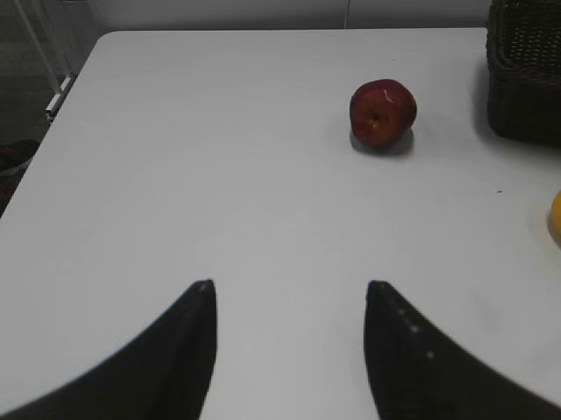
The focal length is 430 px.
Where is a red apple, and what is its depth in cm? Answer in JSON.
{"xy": [383, 113], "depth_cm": 45.8}
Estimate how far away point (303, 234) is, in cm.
42.1
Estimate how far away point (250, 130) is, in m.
0.521
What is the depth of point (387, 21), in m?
0.708
